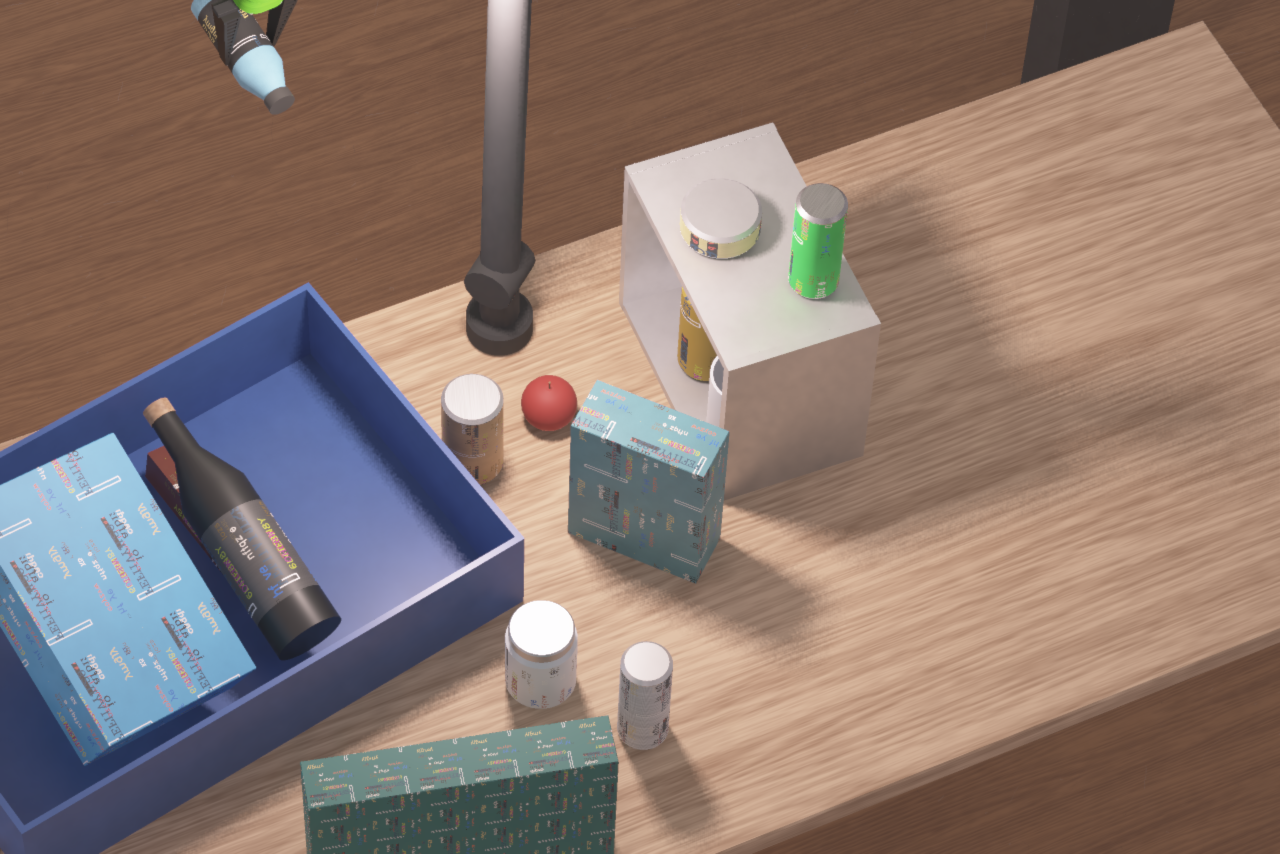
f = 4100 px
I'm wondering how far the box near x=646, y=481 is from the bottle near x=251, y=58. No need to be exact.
around 2 feet
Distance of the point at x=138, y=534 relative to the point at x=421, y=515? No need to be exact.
around 1 foot
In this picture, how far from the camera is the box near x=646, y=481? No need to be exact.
around 14 feet
